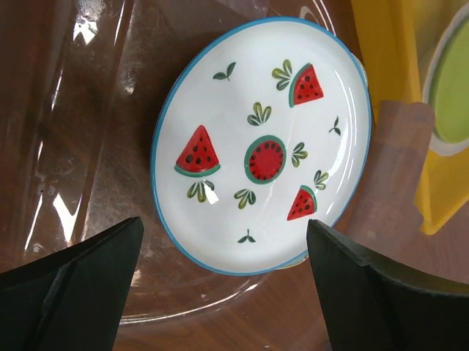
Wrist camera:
Q: Direction check: does moving the watermelon-patterned plate at [261, 140] to the yellow tray at [396, 29] mean going left or right in the image?
A: right
Q: The watermelon-patterned plate at [261, 140] remains still. In the picture, must the yellow tray at [396, 29] travel down or up to get to it?
A: down
Q: Moving 30 cm along the pointing direction, do the gripper's fingertips overshoot the yellow tray at [396, 29]? (Y/N)
A: Y
